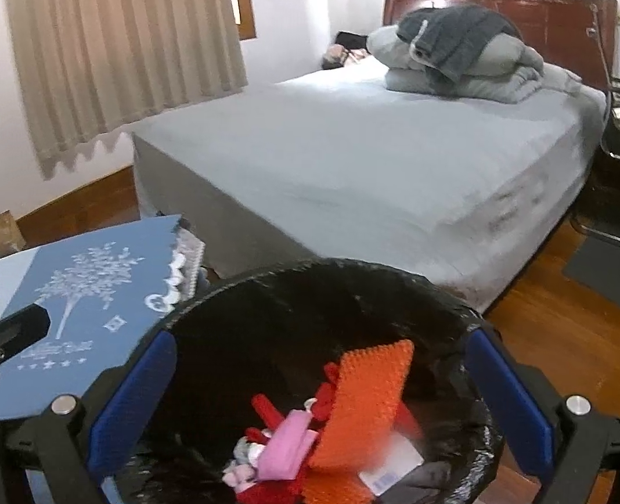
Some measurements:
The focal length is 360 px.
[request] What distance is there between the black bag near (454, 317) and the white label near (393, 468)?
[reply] 147mm
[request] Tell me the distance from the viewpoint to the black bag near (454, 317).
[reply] 297mm
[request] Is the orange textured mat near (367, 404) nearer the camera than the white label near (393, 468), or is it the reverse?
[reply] the white label
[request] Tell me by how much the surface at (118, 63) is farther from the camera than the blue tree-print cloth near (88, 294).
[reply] 1291mm
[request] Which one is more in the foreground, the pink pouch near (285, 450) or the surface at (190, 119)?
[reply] the pink pouch near (285, 450)
